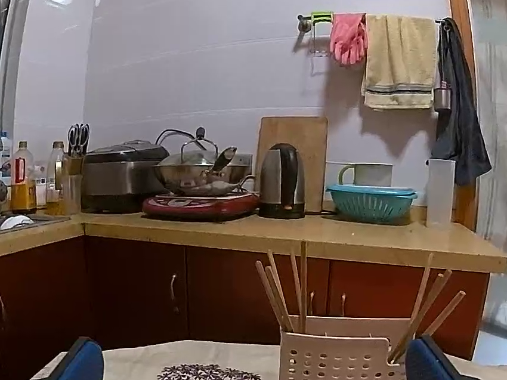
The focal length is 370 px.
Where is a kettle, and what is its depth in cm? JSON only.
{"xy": [280, 175], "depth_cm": 110.3}
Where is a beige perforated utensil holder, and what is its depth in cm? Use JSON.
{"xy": [337, 376], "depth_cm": 44.3}
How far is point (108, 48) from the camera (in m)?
1.56
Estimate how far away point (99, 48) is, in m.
1.58
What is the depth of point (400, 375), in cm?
43.8
